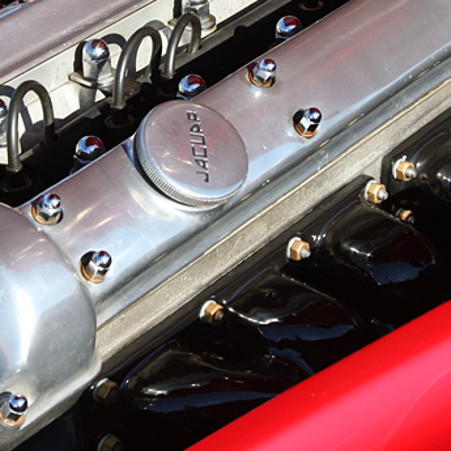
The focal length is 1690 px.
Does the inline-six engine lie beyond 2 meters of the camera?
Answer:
No.
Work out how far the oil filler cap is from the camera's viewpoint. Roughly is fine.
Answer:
Approx. 1.2 meters.
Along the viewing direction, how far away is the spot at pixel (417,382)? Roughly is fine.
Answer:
Approx. 1.2 meters.
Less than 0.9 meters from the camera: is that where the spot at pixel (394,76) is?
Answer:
No.
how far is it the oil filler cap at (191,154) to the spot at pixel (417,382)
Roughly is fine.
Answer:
Approx. 0.2 meters.
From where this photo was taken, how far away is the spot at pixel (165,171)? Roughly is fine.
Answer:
Approx. 1.2 meters.
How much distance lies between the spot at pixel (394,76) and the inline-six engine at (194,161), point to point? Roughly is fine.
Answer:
Approx. 0.2 meters.
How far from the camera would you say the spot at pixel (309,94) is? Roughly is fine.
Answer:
Approx. 1.3 meters.
